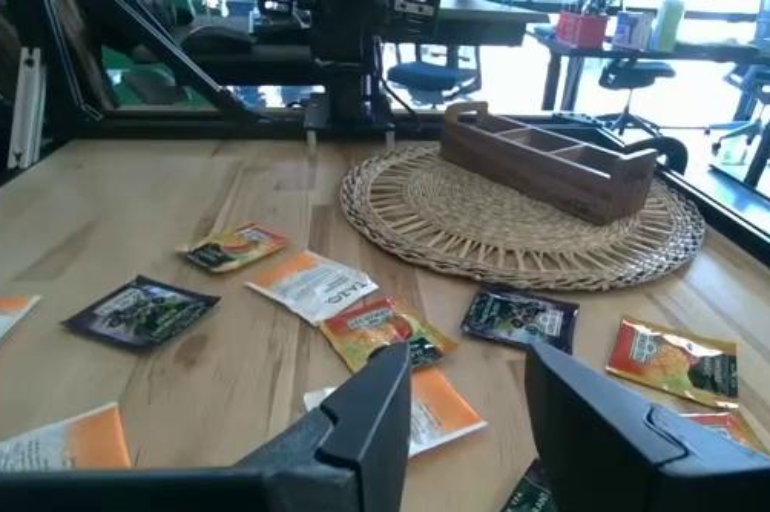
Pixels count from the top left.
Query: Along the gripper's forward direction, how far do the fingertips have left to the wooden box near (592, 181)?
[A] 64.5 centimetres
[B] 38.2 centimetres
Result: B
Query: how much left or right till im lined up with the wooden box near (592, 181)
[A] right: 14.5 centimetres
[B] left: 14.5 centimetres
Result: A
